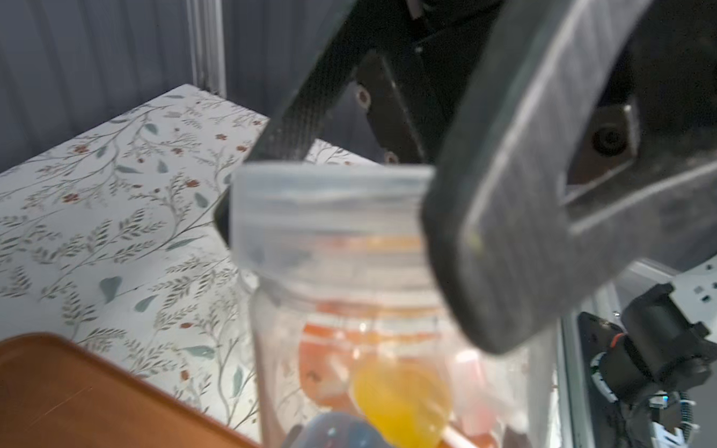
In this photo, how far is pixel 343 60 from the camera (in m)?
0.095

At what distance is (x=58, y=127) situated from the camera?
529mm

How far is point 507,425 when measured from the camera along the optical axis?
0.060 meters

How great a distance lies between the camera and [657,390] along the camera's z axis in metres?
0.357

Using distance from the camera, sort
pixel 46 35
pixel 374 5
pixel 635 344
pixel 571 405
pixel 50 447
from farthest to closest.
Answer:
1. pixel 46 35
2. pixel 571 405
3. pixel 635 344
4. pixel 50 447
5. pixel 374 5

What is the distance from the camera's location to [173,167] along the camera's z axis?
21.21 inches

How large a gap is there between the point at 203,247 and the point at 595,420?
496 mm

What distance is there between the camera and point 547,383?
0.209 feet

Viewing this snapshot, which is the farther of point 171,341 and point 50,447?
point 171,341

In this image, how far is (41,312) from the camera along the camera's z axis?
36.8cm

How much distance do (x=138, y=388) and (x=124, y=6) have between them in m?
0.488

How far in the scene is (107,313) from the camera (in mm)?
377

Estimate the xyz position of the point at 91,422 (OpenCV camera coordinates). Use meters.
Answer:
(-0.209, 0.149, 0.309)

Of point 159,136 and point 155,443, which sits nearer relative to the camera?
point 155,443

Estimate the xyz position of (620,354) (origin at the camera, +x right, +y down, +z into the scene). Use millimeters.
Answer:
(308, 144, 385)

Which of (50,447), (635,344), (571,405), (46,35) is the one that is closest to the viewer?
(50,447)

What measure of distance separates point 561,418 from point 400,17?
0.440 meters

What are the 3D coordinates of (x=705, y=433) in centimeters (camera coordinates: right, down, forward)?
(43.9, 24.8, 39.7)

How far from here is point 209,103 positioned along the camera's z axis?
67.0cm

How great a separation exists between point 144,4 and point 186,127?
6.60 inches

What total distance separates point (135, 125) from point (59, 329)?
32.7cm

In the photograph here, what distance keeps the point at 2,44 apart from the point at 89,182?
0.490 ft

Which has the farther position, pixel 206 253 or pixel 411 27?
pixel 206 253
